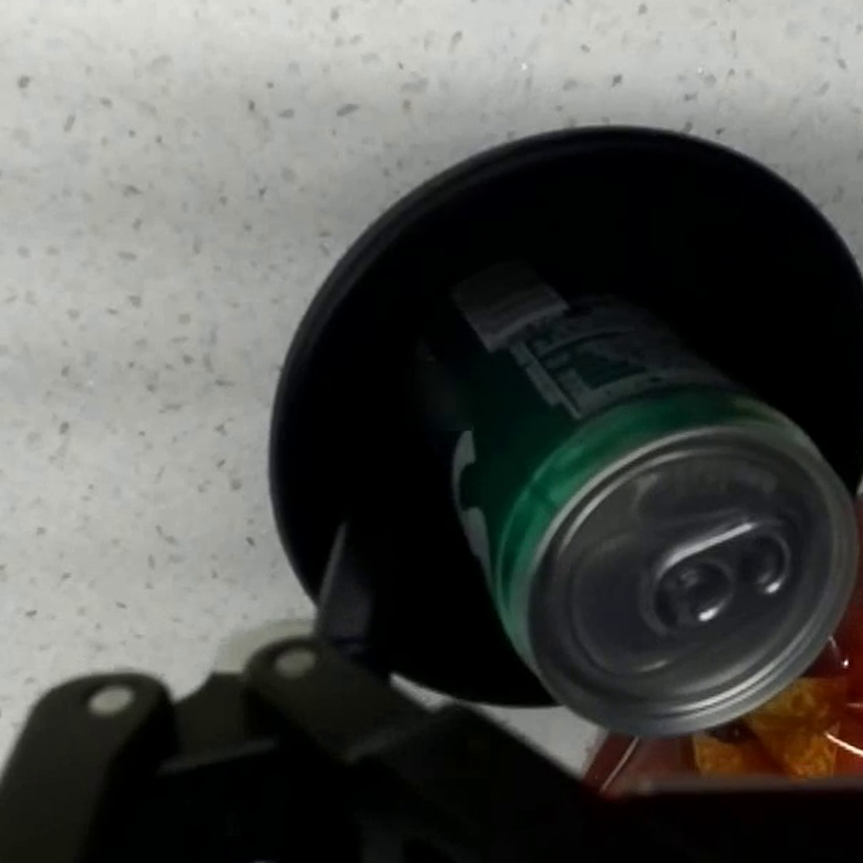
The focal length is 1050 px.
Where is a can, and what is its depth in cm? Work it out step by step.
Location: (655, 502)
Edge pixels: (509, 637), (714, 370)
Span in the image = √((714 − 509)² + (637 − 370)²) = 337 px
Real span ≈ 5.1 cm
Distance from the camera = focal length × real span ÷ span in the image = 1050 × 5.1 ÷ 337 = 15.9 cm
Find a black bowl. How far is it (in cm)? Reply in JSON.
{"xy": [718, 267], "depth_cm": 20.6}
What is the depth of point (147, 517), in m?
0.258
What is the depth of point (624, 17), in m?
0.227
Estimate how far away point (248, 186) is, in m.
0.228
